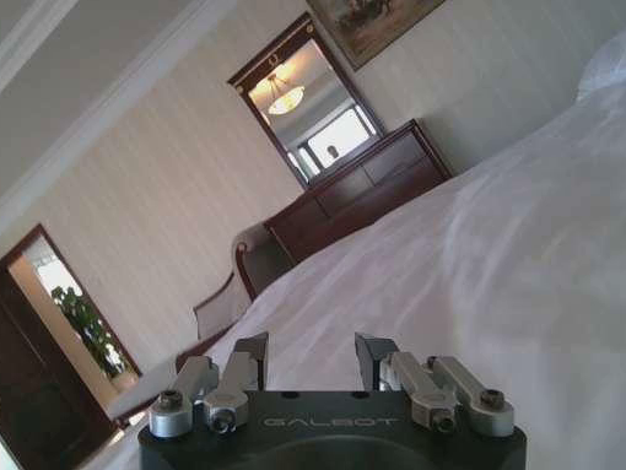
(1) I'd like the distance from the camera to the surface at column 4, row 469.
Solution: About 4.12 meters.
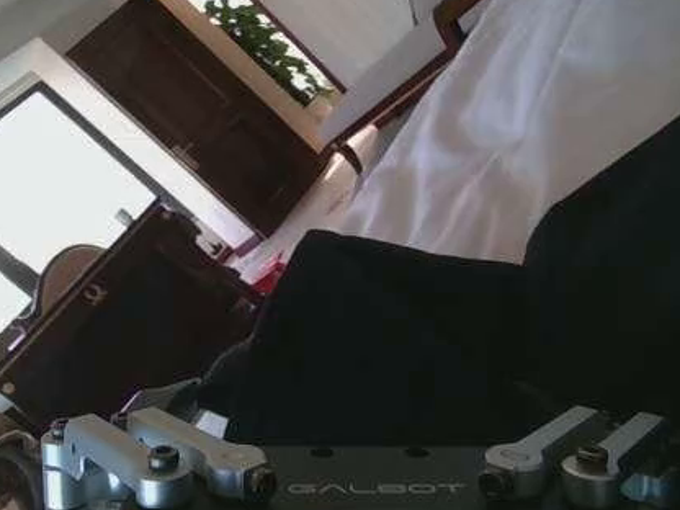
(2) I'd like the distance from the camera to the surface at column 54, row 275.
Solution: About 4.22 meters.
